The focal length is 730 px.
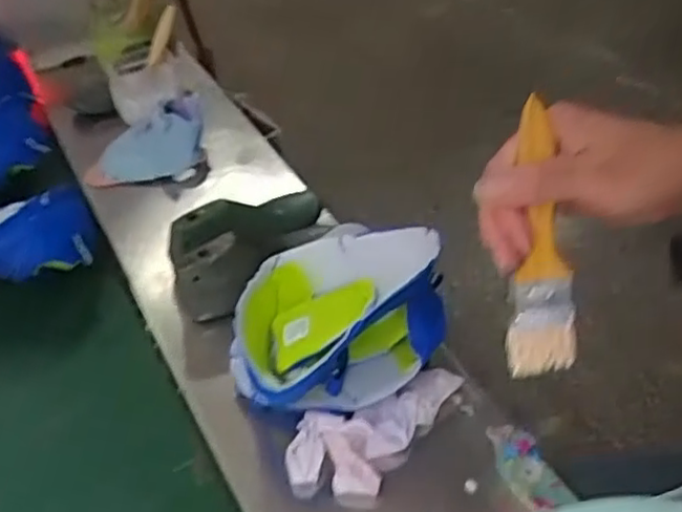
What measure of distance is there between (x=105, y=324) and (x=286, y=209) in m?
0.23

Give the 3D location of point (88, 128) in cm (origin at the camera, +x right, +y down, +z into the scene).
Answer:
(-34.6, -17.5, 99.5)

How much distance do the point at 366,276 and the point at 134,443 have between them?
12.73 inches

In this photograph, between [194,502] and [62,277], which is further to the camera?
[62,277]

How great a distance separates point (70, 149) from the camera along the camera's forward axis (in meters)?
0.97

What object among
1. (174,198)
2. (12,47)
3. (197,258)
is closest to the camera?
(197,258)

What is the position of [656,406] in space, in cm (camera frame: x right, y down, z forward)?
(63.0, 30.1, 144.8)

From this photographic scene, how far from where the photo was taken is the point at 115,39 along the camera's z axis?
1.08 m

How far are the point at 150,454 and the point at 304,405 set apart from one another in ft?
0.76

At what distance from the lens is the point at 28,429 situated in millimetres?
753

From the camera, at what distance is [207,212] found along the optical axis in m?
0.74

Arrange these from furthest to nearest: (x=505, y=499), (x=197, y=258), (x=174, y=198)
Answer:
(x=174, y=198) → (x=197, y=258) → (x=505, y=499)

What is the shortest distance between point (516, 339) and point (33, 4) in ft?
3.03

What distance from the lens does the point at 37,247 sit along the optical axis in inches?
29.94

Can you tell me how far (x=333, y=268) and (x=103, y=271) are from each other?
0.28 meters

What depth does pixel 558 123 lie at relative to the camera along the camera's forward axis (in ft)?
1.25

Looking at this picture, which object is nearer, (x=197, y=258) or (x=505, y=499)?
(x=505, y=499)

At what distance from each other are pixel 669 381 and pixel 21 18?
134.3 centimetres

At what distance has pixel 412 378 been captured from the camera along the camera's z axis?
0.65 m

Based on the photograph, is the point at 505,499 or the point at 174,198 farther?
the point at 174,198

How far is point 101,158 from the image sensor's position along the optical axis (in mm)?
977

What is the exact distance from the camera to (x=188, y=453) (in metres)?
0.77

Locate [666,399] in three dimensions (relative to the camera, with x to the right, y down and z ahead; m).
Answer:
(0.651, 0.286, 1.449)
